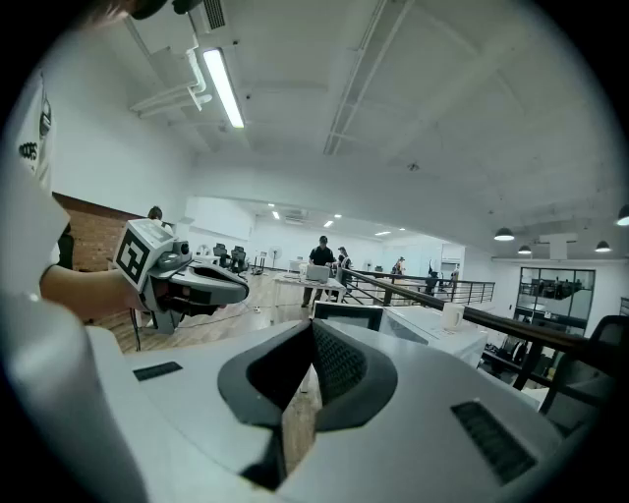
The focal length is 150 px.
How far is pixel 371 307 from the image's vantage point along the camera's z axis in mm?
716

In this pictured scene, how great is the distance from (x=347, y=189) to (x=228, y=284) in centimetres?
313.8

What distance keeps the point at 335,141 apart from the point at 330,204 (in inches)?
48.98

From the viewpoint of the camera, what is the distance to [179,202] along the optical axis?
240.9cm

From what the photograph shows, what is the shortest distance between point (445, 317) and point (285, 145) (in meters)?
3.529

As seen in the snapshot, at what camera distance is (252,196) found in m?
2.820

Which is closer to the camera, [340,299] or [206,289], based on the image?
[206,289]

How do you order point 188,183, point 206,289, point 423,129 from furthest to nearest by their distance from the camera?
1. point 188,183
2. point 423,129
3. point 206,289

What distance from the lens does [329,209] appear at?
2.959 meters

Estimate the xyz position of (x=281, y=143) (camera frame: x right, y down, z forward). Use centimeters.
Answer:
(-69.0, -217.6, 268.1)

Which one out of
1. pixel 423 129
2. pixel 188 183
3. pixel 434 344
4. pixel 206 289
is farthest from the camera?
pixel 188 183

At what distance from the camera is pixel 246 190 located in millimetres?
2800

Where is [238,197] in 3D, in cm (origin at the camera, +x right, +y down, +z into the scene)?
(-159.1, -105.0, 280.7)

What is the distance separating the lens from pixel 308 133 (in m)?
2.328

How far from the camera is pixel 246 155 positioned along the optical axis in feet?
8.997

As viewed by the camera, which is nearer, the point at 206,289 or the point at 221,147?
the point at 206,289

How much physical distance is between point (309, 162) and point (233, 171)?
1636 millimetres

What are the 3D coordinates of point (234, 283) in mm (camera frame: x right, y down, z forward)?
(-123, 54, 208)

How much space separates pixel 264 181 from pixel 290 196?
63.9cm

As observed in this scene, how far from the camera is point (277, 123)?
212.7cm

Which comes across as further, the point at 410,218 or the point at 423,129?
the point at 410,218

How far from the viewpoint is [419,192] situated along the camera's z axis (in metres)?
2.965

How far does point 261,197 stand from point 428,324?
10.228 ft
